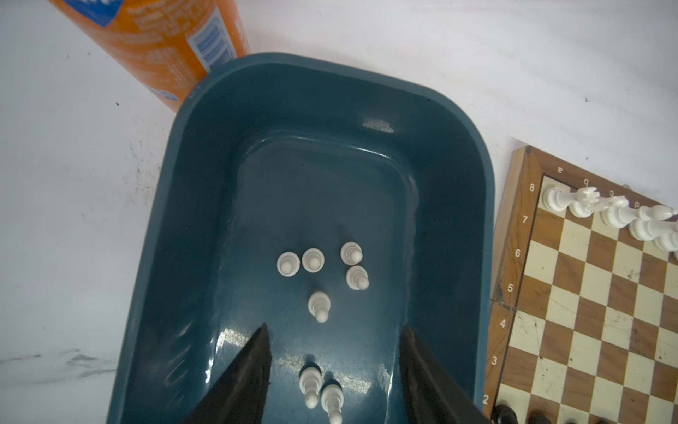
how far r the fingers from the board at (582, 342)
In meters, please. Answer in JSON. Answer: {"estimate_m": 0.215}
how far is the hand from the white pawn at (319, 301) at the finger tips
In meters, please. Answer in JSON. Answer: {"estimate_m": 0.073}
